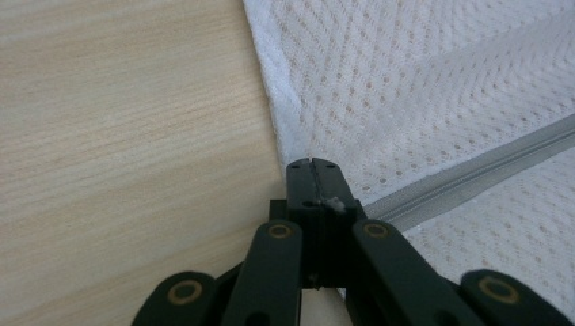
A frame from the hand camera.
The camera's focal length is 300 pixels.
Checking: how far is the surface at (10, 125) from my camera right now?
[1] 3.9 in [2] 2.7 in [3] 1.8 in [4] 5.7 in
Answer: [1]
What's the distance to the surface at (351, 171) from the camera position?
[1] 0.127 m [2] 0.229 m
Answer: [1]
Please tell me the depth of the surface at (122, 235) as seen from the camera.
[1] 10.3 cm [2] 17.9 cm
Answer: [1]
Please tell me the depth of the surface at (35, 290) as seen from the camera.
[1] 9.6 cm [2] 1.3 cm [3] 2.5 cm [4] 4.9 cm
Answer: [1]
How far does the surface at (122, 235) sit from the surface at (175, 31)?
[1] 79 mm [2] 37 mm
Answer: [1]
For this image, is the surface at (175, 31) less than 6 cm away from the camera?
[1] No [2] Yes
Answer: [1]
